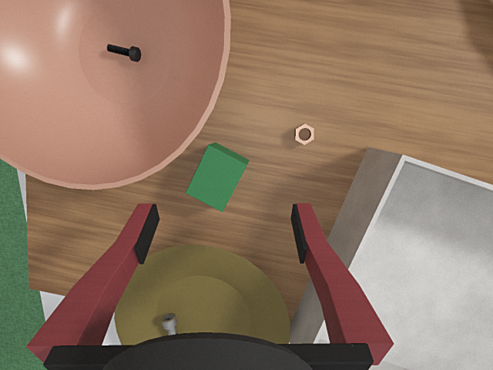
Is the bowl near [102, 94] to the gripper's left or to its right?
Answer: left
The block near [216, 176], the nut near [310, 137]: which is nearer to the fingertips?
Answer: the block
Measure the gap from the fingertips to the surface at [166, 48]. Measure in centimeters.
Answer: about 12.4 cm
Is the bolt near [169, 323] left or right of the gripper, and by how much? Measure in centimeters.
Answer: left: 5.2 cm
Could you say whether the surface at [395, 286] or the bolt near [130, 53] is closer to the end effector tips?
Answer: the bolt near [130, 53]
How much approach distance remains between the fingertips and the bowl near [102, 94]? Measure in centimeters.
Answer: about 8.6 cm
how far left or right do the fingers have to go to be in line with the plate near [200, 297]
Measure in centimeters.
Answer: left: 2.7 cm
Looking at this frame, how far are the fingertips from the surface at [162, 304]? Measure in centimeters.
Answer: about 13.6 cm
